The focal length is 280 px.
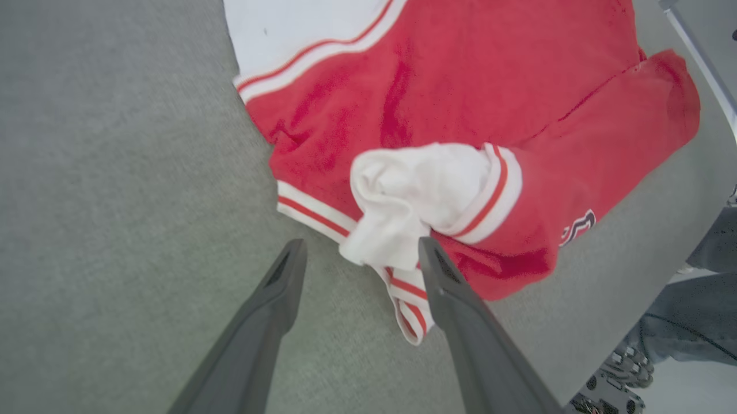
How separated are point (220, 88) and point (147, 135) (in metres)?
0.05

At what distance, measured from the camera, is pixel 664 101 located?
0.27m

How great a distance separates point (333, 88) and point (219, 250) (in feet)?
0.38

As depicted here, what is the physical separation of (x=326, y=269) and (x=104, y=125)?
146 millimetres

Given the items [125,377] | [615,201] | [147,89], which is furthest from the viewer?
[615,201]

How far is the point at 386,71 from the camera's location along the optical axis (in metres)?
0.19

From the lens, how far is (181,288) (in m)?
0.14

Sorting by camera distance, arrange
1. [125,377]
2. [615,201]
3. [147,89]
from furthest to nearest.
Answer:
[615,201] → [147,89] → [125,377]

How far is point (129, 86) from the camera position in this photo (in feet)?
0.51

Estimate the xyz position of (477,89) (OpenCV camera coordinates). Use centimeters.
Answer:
(8.2, -8.2, 21.2)

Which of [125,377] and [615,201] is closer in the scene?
[125,377]

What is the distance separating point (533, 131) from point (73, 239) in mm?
295

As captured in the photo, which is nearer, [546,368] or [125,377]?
[125,377]

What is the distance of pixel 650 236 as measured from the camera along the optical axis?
25.0cm

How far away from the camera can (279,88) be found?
16.9cm

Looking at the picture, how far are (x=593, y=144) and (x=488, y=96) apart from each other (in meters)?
0.10

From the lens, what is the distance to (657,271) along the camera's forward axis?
0.801ft

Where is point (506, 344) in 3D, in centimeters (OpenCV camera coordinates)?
(3.0, 3.2, 6.1)

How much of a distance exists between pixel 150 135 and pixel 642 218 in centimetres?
39.1

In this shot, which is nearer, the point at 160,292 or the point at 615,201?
the point at 160,292

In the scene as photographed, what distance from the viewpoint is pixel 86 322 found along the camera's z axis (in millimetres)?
123

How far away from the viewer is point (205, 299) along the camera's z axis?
5.40 inches

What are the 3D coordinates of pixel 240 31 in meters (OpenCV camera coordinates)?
(-0.084, -0.108, 0.179)
